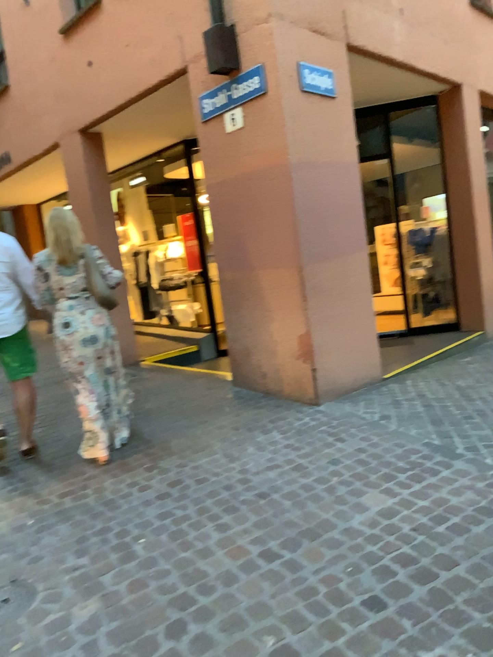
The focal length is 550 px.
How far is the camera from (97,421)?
350 centimetres

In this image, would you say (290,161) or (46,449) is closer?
(46,449)

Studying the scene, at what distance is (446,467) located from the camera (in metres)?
2.88

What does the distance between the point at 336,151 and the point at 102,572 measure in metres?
3.58

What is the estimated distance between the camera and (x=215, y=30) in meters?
4.06

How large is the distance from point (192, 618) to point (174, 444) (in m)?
1.74

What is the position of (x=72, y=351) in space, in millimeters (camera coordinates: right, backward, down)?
(-1120, -3539, 196)

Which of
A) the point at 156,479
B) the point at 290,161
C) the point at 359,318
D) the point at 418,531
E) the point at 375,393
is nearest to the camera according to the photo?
the point at 418,531

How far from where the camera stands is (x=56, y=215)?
3533 millimetres

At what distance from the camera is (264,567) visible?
2193 millimetres

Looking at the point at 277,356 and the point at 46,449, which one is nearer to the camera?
the point at 46,449

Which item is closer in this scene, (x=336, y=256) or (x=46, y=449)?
(x=46, y=449)

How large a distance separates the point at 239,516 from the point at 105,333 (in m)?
1.60

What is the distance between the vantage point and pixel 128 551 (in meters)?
2.41

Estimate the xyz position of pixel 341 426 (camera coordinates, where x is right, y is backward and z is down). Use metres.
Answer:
(0.64, -3.68, 0.70)

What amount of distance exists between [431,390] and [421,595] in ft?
8.46

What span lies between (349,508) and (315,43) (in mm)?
3683

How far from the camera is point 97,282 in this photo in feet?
11.8

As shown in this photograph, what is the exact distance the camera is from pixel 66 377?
12.1 feet

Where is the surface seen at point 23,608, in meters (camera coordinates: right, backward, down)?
(-0.86, -2.11, 1.10)

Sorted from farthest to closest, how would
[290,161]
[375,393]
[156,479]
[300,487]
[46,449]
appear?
1. [375,393]
2. [290,161]
3. [46,449]
4. [156,479]
5. [300,487]

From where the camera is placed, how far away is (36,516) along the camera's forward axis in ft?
9.43

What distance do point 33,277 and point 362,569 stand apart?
266 cm
